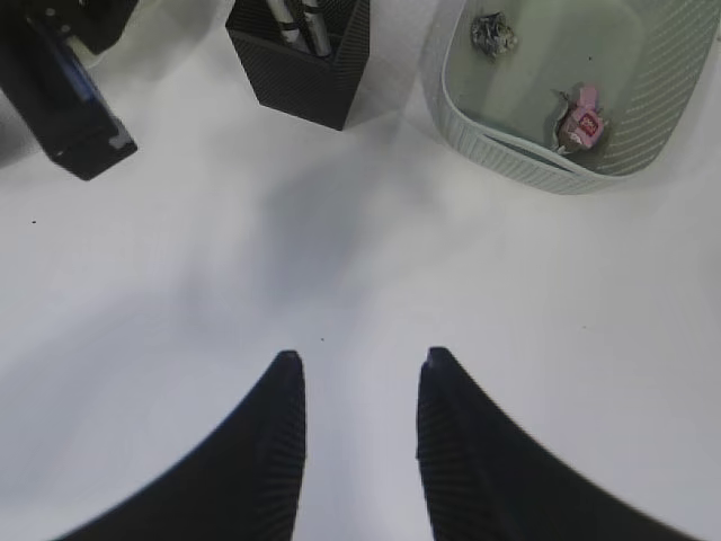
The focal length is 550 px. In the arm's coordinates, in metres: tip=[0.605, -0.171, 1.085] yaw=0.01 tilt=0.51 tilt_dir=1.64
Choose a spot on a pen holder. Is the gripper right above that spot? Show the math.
Pen holder: at (309, 87)
Going straight down, the gripper lands at: (363, 314)
Error right in the image ~ -0.036 m
Error up in the image ~ 0.158 m
Image right, in the arm's axes = (cos(yaw), sin(yaw)) = (cos(0.01), sin(0.01)) = (1.000, 0.010)
Image up, in the arm's axes = (-sin(yaw), cos(yaw)) = (-0.010, 1.000)
Move = error right * image right + error up * image up = -0.036 * (1.000, 0.010) + 0.158 * (-0.010, 1.000) = (-0.038, 0.158) m
Target = tip + move = (0.605, -0.171) + (-0.038, 0.158) = (0.567, -0.013) m
Length of the move = sqrt((-0.038)**2 + 0.158**2) = 0.163 m
Lined up (within 0.02 m)? 0.163 >= 0.02, so no
